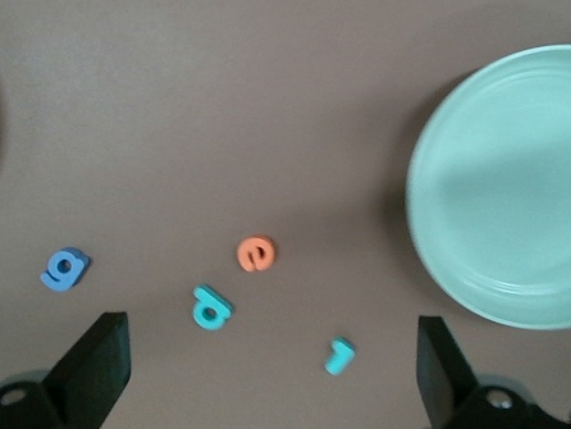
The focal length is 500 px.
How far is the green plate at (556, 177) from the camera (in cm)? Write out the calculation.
Physical span ≈ 19.9 cm
Edge pixels: (555, 46), (555, 328)
Span in the image = 328 - 46 = 282 px
Distance from the camera = focal length × physical span / span in the image = 500 × 19.9 / 282 = 35.3 cm
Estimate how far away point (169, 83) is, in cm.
34.9
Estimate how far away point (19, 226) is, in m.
0.37
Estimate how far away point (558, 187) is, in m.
0.35
